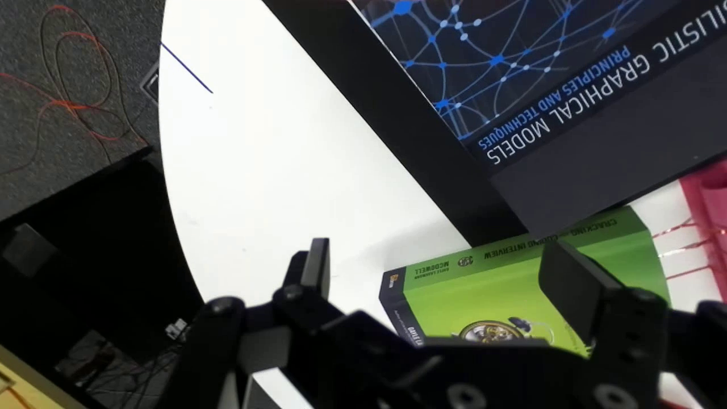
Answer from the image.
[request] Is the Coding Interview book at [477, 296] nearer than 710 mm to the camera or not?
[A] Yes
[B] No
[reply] [A] Yes
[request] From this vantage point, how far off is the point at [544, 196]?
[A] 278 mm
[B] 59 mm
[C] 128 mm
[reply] [A] 278 mm
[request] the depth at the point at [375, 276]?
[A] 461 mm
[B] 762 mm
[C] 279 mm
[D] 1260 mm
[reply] [A] 461 mm
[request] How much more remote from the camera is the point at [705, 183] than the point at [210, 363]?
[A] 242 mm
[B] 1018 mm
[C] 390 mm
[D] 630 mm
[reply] [A] 242 mm
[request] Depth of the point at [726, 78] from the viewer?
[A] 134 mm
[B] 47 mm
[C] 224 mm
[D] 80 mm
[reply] [C] 224 mm
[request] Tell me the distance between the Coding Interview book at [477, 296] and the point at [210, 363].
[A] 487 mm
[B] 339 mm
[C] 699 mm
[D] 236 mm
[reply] [B] 339 mm
